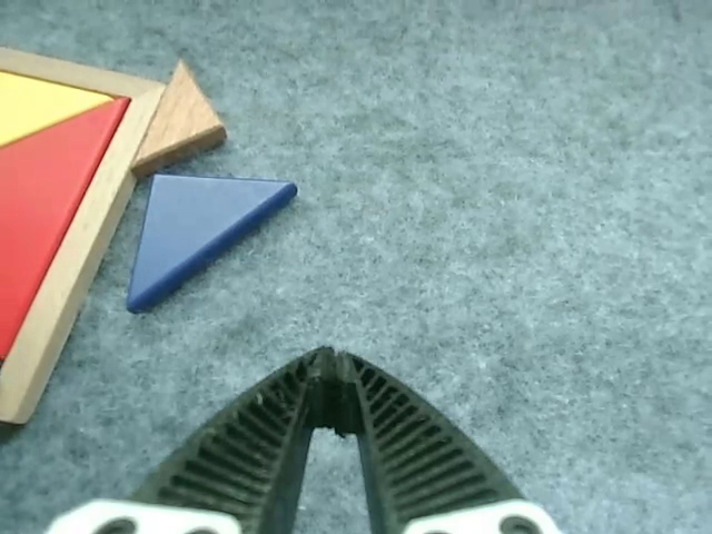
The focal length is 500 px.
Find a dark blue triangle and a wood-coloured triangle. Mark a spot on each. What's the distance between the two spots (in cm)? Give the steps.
Dark blue triangle: pixel (196, 227), depth ≈ 16.0 cm
Wood-coloured triangle: pixel (177, 117), depth ≈ 17.5 cm
Offset in the image plane ≈ 4.1 cm
Depth offset = 17.5 - 16.0 = 1.5 cm
Total distance = sqrt(offset in the image plane^2 + depth offset^2) = sqrt(4.1^2 + 1.5^2) = 4.4 cm
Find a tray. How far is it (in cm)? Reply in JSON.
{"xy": [68, 279], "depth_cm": 15.3}
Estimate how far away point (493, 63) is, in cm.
20.5
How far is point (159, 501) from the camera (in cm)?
7.8
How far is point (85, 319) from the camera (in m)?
0.157
